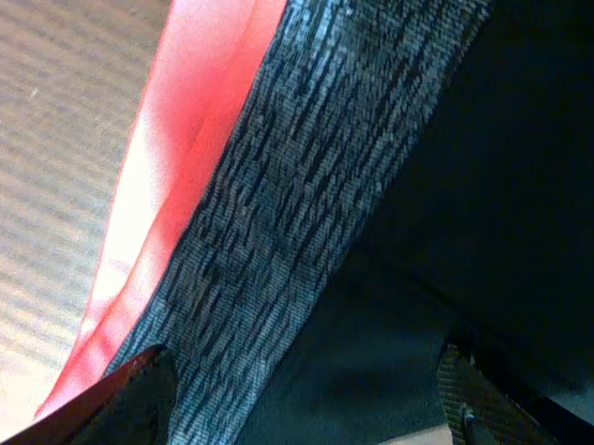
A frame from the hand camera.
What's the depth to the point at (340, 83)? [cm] ~9.3 centimeters
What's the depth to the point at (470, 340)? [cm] ~11.2 centimeters
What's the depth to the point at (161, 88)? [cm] ~9.9 centimeters
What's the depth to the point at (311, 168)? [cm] ~9.9 centimeters
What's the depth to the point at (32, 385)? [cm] ~12.7 centimeters
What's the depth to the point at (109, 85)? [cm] ~9.9 centimeters
